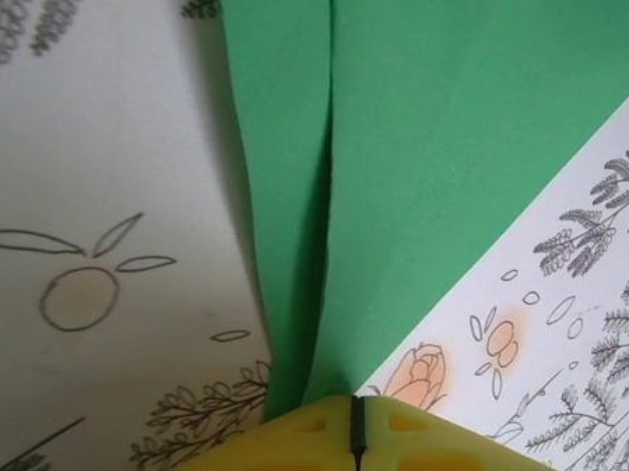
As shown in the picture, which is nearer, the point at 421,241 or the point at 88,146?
the point at 88,146

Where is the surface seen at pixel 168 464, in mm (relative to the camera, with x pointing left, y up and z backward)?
(21, -33, -79)

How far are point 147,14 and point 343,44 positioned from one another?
1.02 inches

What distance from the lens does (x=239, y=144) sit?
0.072 m

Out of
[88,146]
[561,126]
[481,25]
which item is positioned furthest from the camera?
[561,126]

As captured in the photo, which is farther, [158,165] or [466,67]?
[466,67]

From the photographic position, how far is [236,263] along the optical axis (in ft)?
0.250

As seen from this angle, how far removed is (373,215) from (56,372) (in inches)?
1.89

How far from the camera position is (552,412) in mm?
143

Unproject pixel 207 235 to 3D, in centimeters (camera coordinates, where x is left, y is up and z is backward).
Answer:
(1.4, 0.0, -7.3)

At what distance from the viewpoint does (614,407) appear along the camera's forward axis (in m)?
0.166

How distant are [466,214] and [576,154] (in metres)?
0.037

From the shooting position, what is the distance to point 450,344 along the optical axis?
4.29 inches

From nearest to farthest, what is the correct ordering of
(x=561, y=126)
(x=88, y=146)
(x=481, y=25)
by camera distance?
(x=88, y=146), (x=481, y=25), (x=561, y=126)

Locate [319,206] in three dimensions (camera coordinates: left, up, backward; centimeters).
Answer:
(-0.1, 0.4, -8.0)

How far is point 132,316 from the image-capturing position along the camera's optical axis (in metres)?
0.070

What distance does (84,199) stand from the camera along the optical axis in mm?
63

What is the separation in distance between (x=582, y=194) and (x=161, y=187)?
3.81 inches

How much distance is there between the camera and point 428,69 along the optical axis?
83 millimetres

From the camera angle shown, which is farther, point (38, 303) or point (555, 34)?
point (555, 34)

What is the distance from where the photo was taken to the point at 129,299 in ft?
0.227

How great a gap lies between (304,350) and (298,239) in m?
0.019
